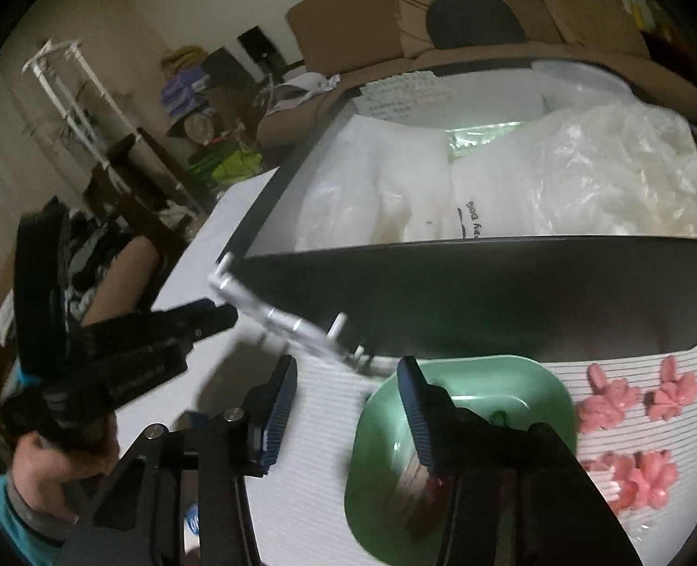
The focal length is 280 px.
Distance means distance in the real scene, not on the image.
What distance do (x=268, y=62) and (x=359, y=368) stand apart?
1752mm

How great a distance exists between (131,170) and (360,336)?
5.363ft

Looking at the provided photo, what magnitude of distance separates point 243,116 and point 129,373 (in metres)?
1.18

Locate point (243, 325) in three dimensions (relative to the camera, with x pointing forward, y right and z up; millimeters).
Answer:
(280, -111, -45)

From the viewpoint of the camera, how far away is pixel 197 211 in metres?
1.19

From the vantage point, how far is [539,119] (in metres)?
0.13

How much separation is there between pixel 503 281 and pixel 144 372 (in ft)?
0.50

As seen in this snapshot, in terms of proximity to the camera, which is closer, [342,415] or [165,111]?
[342,415]

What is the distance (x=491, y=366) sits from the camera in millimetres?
140

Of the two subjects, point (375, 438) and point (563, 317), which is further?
point (375, 438)

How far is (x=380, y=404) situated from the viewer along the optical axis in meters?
0.16

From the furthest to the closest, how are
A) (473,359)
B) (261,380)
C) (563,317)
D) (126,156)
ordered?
(126,156) → (261,380) → (473,359) → (563,317)

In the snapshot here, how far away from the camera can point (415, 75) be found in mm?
245

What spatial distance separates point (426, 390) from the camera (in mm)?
89

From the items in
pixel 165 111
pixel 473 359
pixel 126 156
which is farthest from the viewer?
pixel 165 111

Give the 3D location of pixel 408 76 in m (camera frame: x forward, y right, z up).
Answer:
(0.248, 0.068, 0.233)

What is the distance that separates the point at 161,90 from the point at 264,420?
212.2 centimetres

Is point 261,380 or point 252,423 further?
point 261,380

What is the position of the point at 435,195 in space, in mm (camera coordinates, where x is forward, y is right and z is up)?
(174, 58, 58)

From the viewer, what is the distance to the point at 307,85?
32.75 inches

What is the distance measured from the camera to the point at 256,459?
0.205 feet

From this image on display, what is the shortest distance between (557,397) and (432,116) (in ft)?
1.02

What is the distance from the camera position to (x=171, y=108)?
127.7 cm
